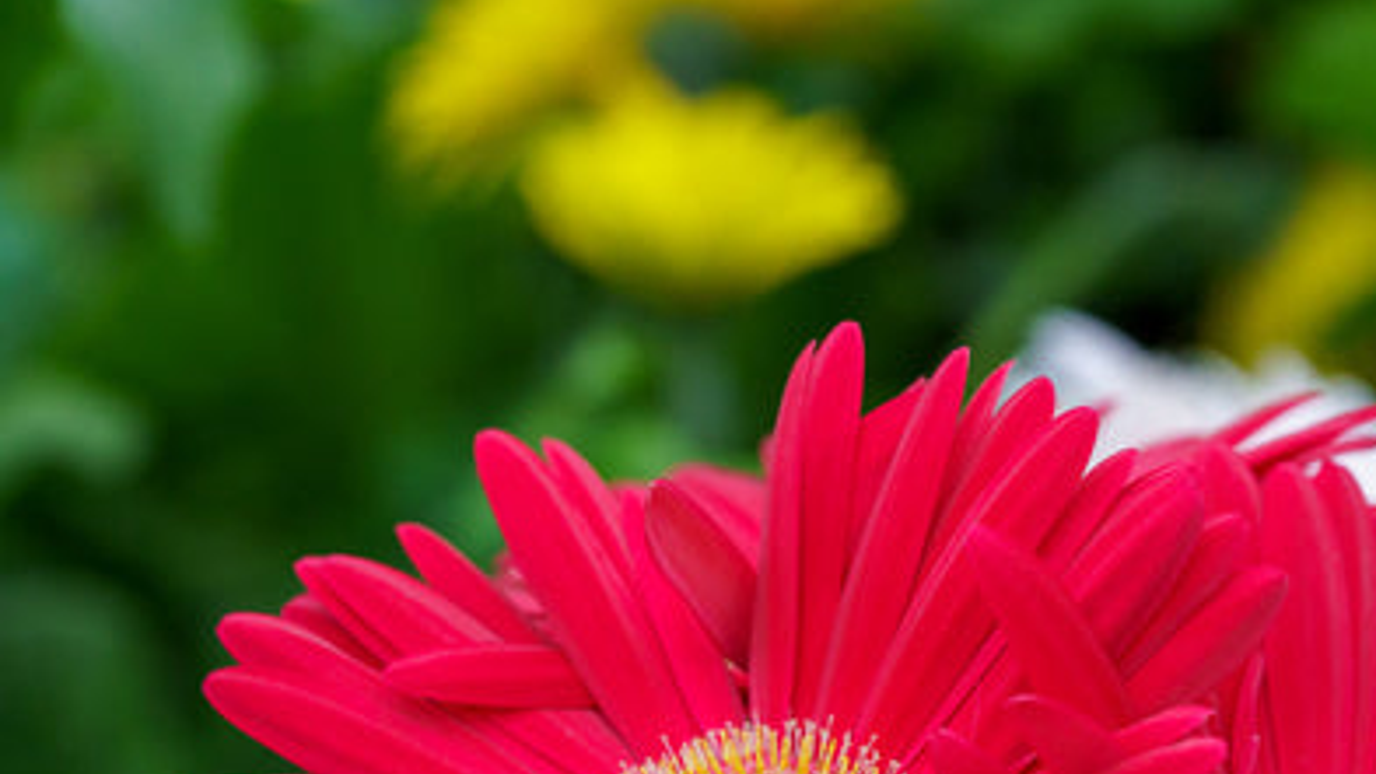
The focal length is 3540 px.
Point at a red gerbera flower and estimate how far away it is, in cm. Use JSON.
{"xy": [712, 772], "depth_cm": 28.5}
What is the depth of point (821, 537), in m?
0.28
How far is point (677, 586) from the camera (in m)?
0.28
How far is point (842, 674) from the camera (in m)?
0.28
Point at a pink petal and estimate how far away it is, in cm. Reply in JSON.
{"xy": [807, 523], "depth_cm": 27.9}
